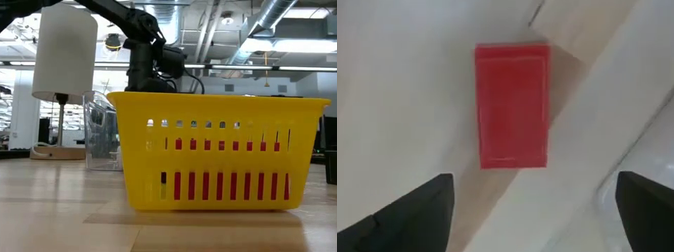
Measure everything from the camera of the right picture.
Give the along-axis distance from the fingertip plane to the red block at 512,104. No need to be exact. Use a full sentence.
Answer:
Counting only the direction the gripper points, the red block at 512,104 is ahead of the jaw tips by 6 centimeters.
